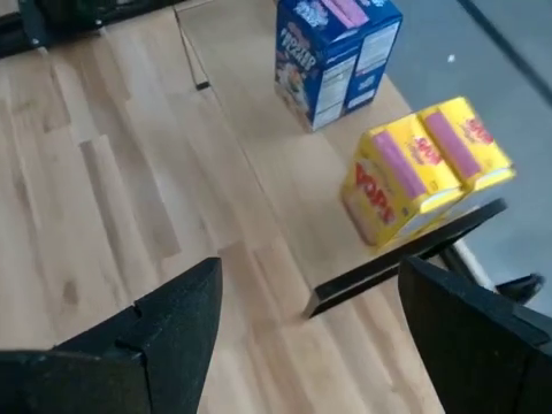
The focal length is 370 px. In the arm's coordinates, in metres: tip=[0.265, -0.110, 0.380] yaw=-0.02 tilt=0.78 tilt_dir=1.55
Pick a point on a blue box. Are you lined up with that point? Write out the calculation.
Blue box: pixel (336, 52)
Where the gripper would land if lowered straight down: (289, 350)
Offset right in the picture ≈ 0.035 m
Offset up in the picture ≈ 0.219 m
Picture right, in the arm's axes = (cos(yaw), sin(yaw)) = (cos(-0.02), sin(-0.02)) = (1.000, -0.020)
Picture up, in the arm's axes = (-sin(yaw), cos(yaw)) = (0.020, 1.000)
Move = offset right · picture right + offset up · picture up = 0.035 · (1.000, -0.020) + 0.219 · (0.020, 1.000) = (0.039, 0.218) m
New position = tip + move = (0.265, -0.110) + (0.039, 0.218) = (0.304, 0.108) m
Length of the move = √(0.039² + 0.218²) = 0.221 m
Lined up (within 0.02 m)? 0.221 ≥ 0.02, so no
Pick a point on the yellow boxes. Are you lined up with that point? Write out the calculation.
Yellow boxes: pixel (423, 173)
Where the gripper would land if lowered straight down: (289, 350)
Offset right in the picture ≈ 0.088 m
Offset up in the picture ≈ 0.100 m
Picture right, in the arm's axes = (cos(yaw), sin(yaw)) = (cos(-0.02), sin(-0.02)) = (1.000, -0.020)
Picture up, in the arm's axes = (-sin(yaw), cos(yaw)) = (0.020, 1.000)
Move = offset right · picture right + offset up · picture up = 0.088 · (1.000, -0.020) + 0.100 · (0.020, 1.000) = (0.090, 0.098) m
New position = tip + move = (0.265, -0.110) + (0.090, 0.098) = (0.355, -0.012) m
Length of the move = √(0.090² + 0.098²) = 0.133 m
Lined up (within 0.02 m)? 0.133 ≥ 0.02, so no
